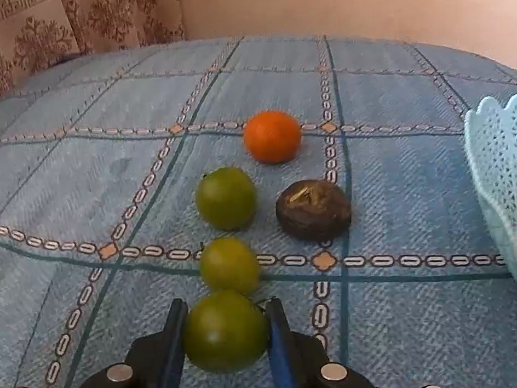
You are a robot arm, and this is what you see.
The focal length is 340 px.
(1) How much is the distance from the dark brown fruit at <314, 209> to the green fruit at <226, 331>? Use inches.
Solution: 3.6 inches
(2) Could you figure out which of the small orange at <273, 136> and the green fruit at <226, 331> is farther away?
Solution: the small orange
(3) 2 inches: is the small orange at <273, 136> wider than that? Write 1 for yes and 0 for no.
Solution: 0
(4) Between the blue checked bedspread at <419, 97> and the dark brown fruit at <314, 209>, which is nearer the lens?
Solution: the dark brown fruit
